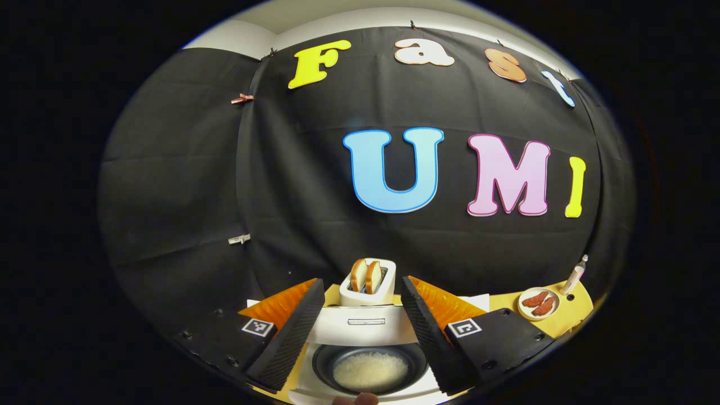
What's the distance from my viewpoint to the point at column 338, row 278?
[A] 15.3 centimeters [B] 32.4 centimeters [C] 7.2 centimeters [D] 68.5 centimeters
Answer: D
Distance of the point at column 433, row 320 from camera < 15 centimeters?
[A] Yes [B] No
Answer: A
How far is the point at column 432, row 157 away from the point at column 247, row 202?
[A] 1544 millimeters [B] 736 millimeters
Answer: B
